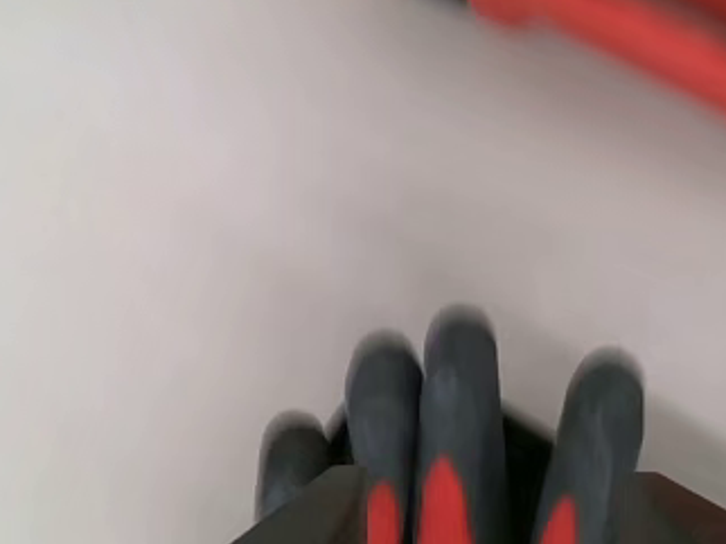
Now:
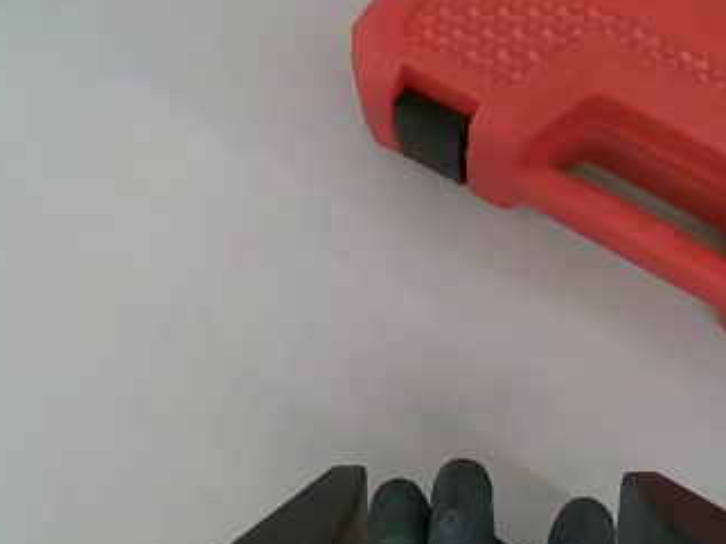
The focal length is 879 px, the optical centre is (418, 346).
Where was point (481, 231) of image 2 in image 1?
[484, 54]
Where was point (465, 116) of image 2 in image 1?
out of view
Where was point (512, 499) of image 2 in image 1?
[523, 363]
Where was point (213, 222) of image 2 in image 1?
[172, 55]
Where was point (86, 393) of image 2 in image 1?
[36, 256]
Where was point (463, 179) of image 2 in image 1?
out of view
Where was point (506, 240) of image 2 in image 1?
[513, 64]
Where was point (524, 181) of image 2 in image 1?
out of view
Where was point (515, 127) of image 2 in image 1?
out of view
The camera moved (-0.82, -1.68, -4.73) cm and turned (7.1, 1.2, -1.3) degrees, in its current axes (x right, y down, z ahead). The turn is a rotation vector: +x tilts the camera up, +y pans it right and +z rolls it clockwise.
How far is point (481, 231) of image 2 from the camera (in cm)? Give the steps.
In image 1: (484, 54)
Lens distortion: small
Without the rotation = (484, 54) rotated by (-7.1, -1.2, 1.3) degrees = (469, 172)
Parallax in y = 172 - 231 = -59 px
Pixels from centre = 172 - 346 = -174 px
Depth = (focal length * move down - pixels from centre * move ahead) / parallax = (879 * (-1.68) - (-174) * (-4.73)) / (-59) = (-1476.72 - 823.02) / (-59) = -2299.74 / (-59) = 39.0 cm
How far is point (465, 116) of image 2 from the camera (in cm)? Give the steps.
In image 1: out of view, so can't triangulate
Estimated depth ≈ 34.8 cm
